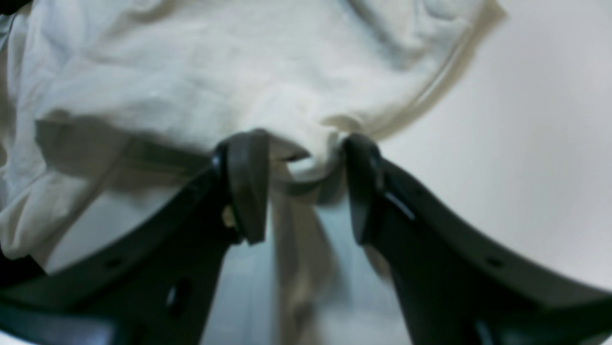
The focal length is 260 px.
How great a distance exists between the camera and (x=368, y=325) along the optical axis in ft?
0.356
